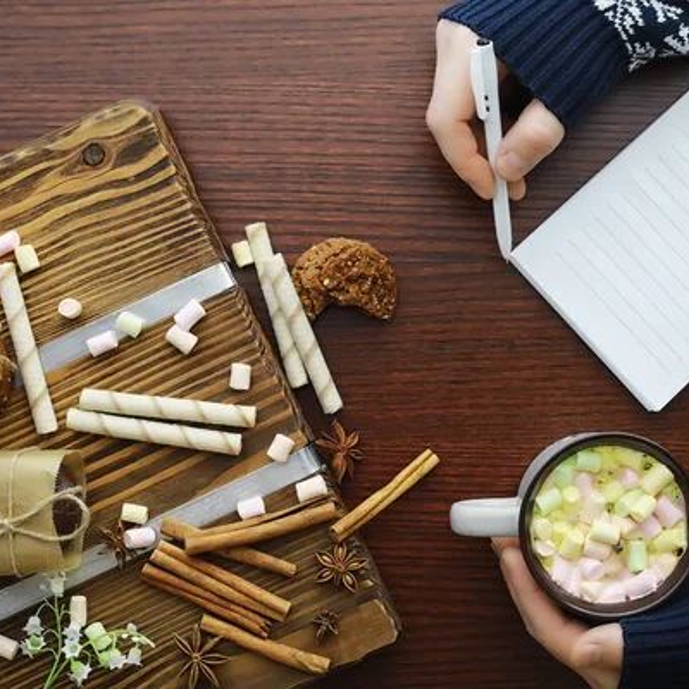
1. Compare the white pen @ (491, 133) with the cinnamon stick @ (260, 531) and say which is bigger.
The white pen
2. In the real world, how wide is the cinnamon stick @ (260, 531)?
Approx. 0.9 centimetres
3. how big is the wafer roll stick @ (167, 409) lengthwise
Approx. 9.7 centimetres
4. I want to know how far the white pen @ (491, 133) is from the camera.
Approx. 85.5 centimetres
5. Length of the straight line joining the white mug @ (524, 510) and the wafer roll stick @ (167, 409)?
Approx. 20.4 centimetres
